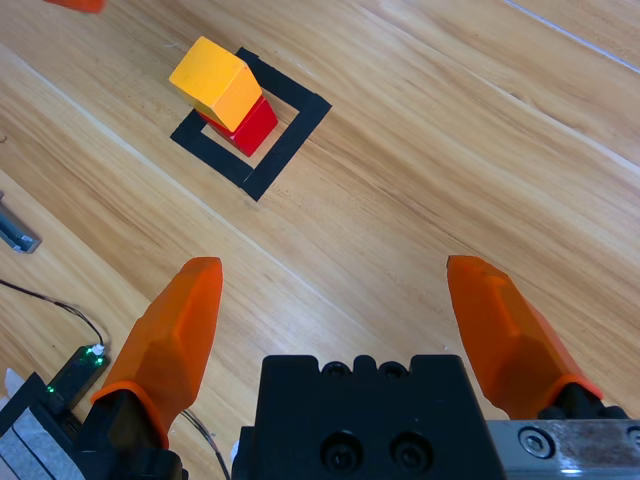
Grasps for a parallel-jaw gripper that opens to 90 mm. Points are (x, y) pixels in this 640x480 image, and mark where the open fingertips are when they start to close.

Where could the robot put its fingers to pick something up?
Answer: [[198, 132], [247, 58]]

